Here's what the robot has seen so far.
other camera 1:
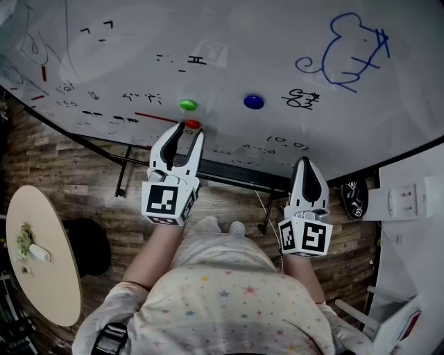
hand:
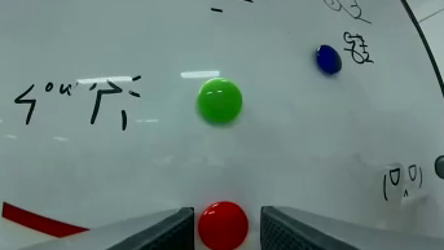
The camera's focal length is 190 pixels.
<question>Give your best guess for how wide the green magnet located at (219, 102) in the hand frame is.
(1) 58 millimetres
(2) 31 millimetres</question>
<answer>(2)</answer>
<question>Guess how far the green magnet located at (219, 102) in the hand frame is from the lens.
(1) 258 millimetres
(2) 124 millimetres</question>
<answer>(2)</answer>
